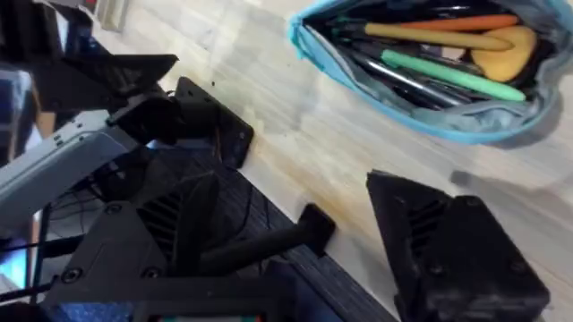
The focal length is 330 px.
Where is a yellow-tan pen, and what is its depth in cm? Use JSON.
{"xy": [439, 38], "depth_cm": 26.7}
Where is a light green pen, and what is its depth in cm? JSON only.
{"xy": [452, 75], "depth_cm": 25.3}
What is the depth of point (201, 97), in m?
0.521
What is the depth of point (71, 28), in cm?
110.6
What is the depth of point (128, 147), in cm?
41.6
